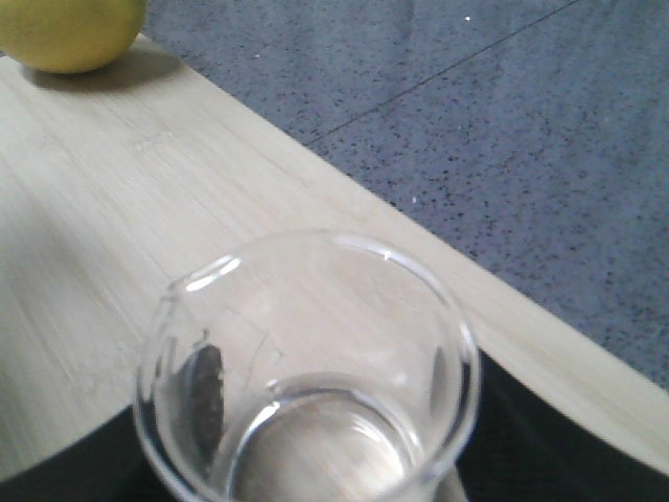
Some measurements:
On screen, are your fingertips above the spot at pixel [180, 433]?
Yes.
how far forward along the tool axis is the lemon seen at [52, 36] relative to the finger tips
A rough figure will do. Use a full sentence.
The fingertips would draw even with the lemon seen at [52, 36] after a forward move of 15 cm.
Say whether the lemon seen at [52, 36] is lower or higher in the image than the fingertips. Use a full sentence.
The lemon seen at [52, 36] is higher in the image.
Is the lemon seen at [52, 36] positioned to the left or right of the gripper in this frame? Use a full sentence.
To bring the tool in line with the lemon seen at [52, 36], nudge it left.
